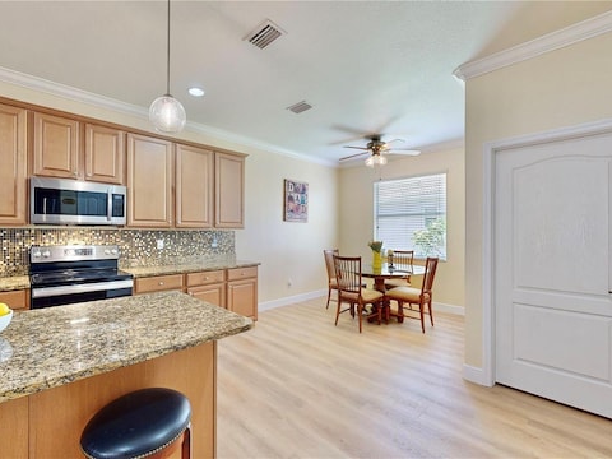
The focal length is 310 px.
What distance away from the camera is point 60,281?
7.78ft

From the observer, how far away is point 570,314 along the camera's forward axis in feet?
8.03

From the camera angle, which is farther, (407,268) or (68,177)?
(407,268)

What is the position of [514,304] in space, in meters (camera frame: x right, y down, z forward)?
(1.66, 0.60, 2.67)

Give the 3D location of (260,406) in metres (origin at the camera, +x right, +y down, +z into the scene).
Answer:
(-0.35, 1.31, 2.27)

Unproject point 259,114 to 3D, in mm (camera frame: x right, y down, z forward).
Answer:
(-585, -1392, 3683)

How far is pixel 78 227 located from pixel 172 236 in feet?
3.69

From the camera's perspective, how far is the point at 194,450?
1.41 metres

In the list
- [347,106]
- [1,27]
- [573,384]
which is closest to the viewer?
[1,27]

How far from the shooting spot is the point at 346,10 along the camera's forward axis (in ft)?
6.62

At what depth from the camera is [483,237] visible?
272 centimetres

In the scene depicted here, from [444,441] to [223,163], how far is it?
3.58 m

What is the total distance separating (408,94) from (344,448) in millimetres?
3173

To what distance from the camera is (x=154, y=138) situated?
3289 millimetres

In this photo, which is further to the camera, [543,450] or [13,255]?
[13,255]

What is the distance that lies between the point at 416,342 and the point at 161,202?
3341mm

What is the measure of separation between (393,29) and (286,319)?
3.59 metres

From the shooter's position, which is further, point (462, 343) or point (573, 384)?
point (462, 343)

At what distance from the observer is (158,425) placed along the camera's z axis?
1014mm

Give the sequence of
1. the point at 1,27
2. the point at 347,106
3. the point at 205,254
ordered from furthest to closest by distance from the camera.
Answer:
the point at 205,254, the point at 347,106, the point at 1,27

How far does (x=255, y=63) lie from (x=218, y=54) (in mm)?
315

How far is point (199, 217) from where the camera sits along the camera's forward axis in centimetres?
374

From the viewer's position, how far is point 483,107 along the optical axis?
2759 mm
